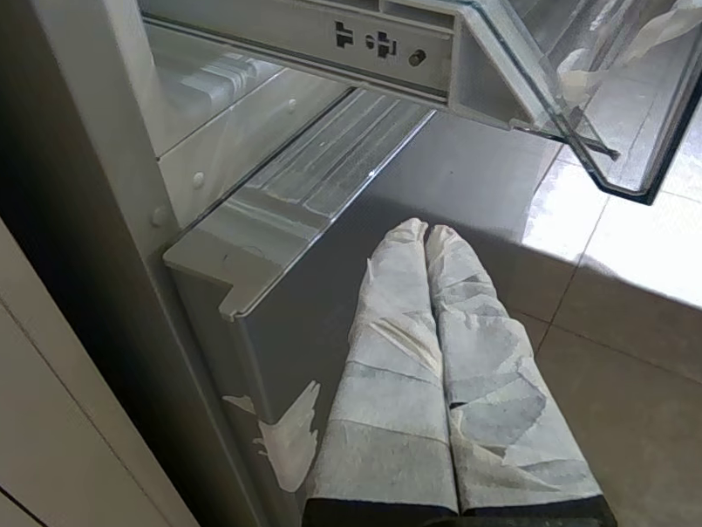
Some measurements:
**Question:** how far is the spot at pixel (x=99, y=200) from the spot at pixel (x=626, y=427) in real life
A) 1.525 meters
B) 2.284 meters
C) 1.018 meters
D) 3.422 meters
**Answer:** C

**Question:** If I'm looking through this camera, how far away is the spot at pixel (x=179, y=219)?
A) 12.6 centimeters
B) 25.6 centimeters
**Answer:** B

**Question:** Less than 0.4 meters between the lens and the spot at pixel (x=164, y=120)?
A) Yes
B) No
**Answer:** A

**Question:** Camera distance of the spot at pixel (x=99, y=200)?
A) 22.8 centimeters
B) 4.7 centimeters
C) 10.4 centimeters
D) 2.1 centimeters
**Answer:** A

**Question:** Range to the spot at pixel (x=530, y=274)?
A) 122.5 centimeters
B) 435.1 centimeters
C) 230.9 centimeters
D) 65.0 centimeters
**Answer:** A

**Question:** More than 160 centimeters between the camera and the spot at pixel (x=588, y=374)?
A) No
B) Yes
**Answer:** A

